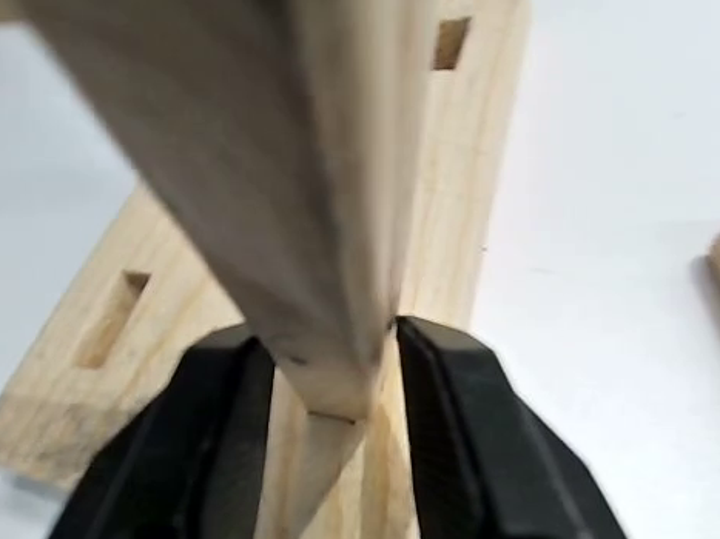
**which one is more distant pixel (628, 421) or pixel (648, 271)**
Pixel (648, 271), by depth.

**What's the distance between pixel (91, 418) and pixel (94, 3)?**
Just about 13.3 cm.

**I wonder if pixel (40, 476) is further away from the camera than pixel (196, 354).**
Yep.

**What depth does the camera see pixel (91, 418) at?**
Somewhere near 13.2 cm.

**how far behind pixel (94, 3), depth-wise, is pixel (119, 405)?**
Around 10.1 cm, I think.

